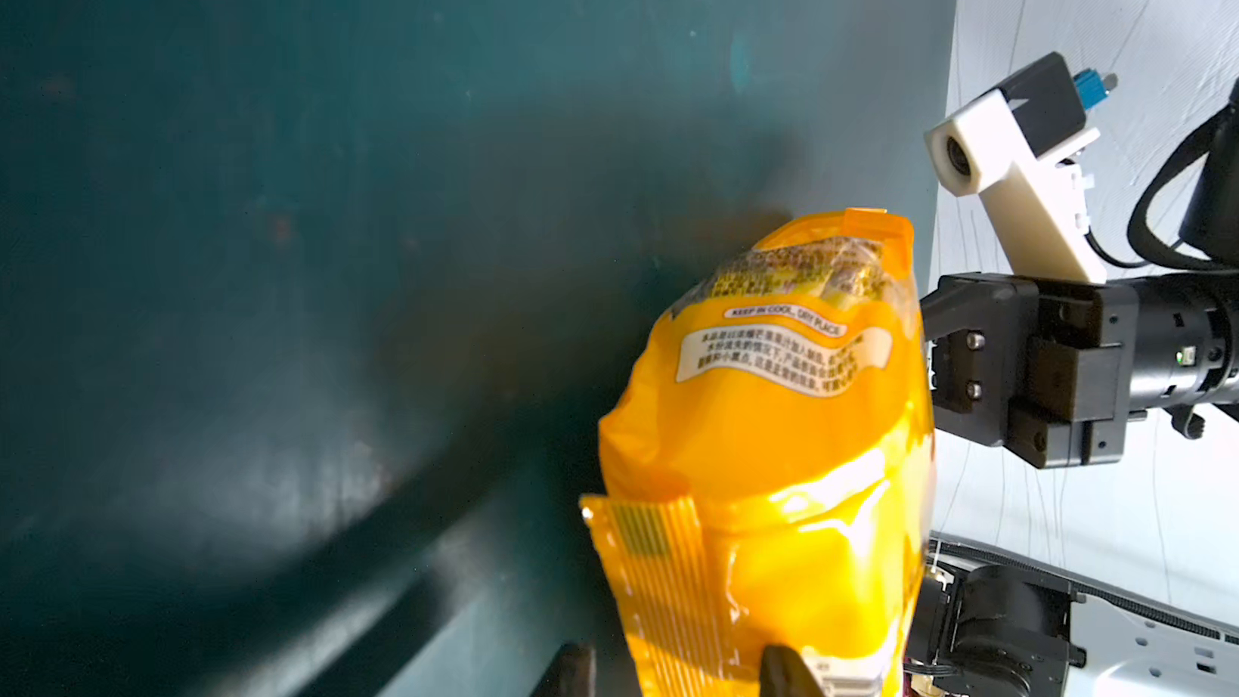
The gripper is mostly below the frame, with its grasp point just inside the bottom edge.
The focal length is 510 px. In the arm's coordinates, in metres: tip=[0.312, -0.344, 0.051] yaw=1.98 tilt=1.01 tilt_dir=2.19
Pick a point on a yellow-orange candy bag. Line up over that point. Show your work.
Yellow-orange candy bag: at (760, 518)
Where the gripper would land: (681, 679)
Gap right in the image: about 0.003 m
Gap up in the image: about 0.035 m
Image right, in the arm's axes = (cos(yaw), sin(yaw)) = (cos(1.98), sin(1.98)) = (-0.398, 0.917)
Image up, in the arm's axes = (-sin(yaw), cos(yaw)) = (-0.917, -0.398)
Move = gap right * image right + gap up * image up = 0.003 * (-0.398, 0.917) + 0.035 * (-0.917, -0.398) = (-0.033, -0.011) m
New position = tip + move = (0.312, -0.344) + (-0.033, -0.011) = (0.279, -0.355) m
Distance to move = sqrt((-0.033)^2 + (-0.011)^2) = 0.035 m
Lined up before moving (within 0.02 m)? 0.035 >= 0.02, so no
